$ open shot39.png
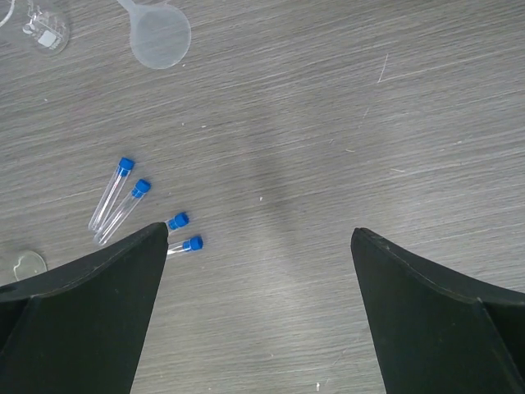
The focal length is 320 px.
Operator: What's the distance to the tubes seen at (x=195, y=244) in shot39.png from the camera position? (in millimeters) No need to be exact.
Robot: 313 mm
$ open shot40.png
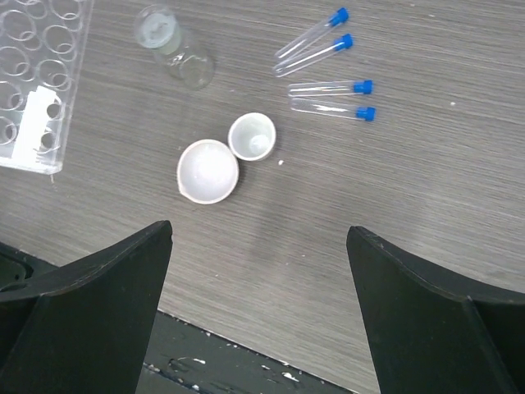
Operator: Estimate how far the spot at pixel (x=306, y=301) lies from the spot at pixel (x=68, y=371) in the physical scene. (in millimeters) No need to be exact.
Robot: 265 mm
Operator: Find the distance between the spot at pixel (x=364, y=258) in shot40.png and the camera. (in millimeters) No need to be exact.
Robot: 126 mm
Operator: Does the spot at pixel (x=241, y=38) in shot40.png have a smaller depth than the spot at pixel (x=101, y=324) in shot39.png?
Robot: no
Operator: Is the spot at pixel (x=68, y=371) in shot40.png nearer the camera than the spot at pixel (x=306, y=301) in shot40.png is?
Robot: yes
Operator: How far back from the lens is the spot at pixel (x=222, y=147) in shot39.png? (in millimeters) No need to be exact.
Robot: 316 mm
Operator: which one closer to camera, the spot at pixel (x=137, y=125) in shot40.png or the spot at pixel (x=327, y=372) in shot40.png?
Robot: the spot at pixel (x=327, y=372) in shot40.png
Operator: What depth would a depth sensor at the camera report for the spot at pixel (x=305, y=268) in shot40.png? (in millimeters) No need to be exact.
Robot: 319 mm
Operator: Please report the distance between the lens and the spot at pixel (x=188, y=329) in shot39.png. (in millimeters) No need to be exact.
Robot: 328 mm
